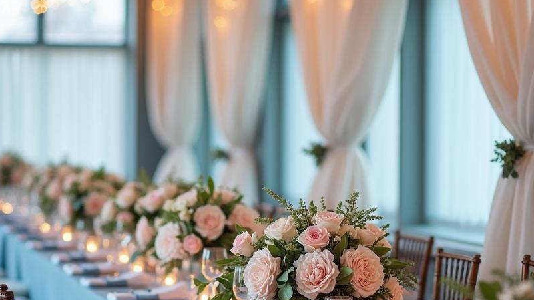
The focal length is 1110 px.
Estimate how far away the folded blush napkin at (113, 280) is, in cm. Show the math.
Edges: (80, 280), (155, 280)
Actual size ~ 35.4 cm
Size in the image = 155 - 80 = 75 px
Depth = focal length * actual size / size in the image = 1110 * 35.4 / 75 = 523.9 cm
